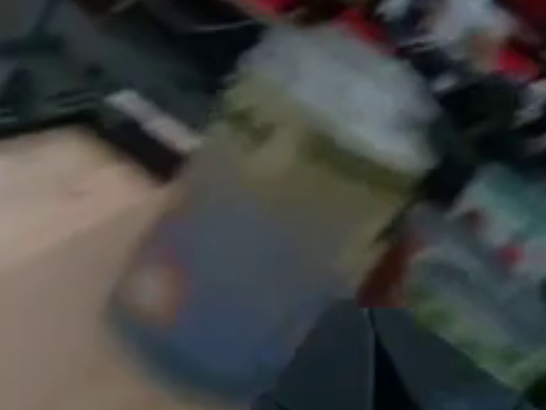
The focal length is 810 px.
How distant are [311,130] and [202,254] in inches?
2.02

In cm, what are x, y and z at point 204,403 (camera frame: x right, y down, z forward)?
(-2.0, 6.0, 24.4)

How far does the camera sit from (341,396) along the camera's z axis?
7.6 centimetres

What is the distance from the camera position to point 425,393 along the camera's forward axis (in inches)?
2.99

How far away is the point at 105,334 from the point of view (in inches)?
9.89

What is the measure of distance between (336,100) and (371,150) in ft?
0.068

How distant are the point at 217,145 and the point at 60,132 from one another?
0.520 m

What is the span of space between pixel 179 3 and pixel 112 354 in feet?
9.753

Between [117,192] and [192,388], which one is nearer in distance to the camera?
[192,388]

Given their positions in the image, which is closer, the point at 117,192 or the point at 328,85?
the point at 328,85

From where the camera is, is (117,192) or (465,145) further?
(117,192)

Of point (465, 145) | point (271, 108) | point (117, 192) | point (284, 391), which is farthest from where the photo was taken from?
point (117, 192)

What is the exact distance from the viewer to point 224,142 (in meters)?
0.245

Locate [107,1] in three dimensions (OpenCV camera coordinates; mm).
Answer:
(-673, -832, 3310)

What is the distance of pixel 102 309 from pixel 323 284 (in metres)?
0.074

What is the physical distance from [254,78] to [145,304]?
79 mm

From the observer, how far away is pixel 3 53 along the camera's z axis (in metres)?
3.025

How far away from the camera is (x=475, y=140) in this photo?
1.818ft

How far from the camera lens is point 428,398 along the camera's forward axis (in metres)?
0.075

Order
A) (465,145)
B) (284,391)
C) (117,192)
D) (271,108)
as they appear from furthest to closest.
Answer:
(117,192), (465,145), (271,108), (284,391)

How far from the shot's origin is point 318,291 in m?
0.246

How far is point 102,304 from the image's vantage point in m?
0.266

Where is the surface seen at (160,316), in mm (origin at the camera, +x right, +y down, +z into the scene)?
(-35, 35, 250)
